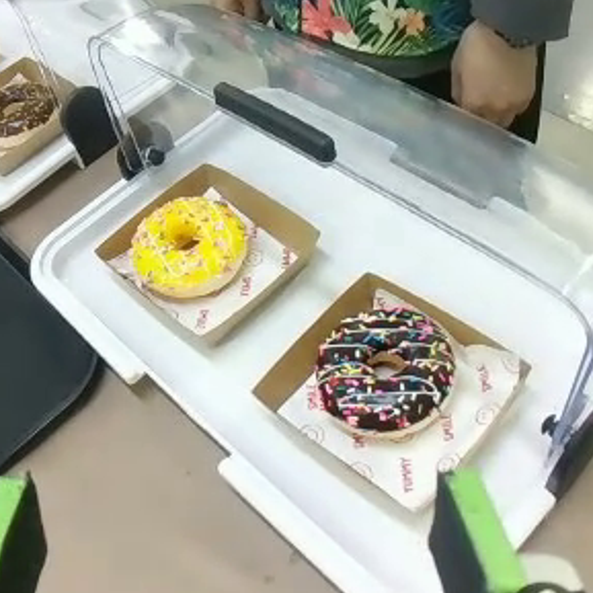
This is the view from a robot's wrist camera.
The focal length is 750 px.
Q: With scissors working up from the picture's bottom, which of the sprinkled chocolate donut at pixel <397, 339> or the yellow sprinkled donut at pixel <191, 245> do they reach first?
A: the sprinkled chocolate donut
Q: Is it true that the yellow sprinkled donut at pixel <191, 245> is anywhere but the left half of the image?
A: no
